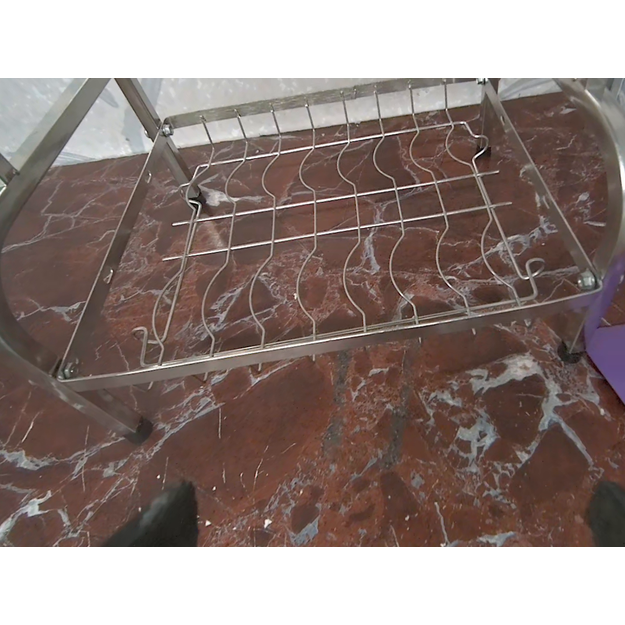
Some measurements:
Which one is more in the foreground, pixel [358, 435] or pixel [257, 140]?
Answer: Pixel [358, 435]
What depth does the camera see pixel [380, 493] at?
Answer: 24.9 cm
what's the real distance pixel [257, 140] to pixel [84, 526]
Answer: 38.6 cm
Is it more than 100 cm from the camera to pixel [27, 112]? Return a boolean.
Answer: False
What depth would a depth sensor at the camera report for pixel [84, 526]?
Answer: 28.9 cm
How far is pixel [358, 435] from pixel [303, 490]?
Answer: 4.5 cm
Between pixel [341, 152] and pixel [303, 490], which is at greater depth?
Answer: Pixel [341, 152]
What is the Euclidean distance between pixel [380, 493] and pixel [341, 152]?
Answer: 33.5 cm
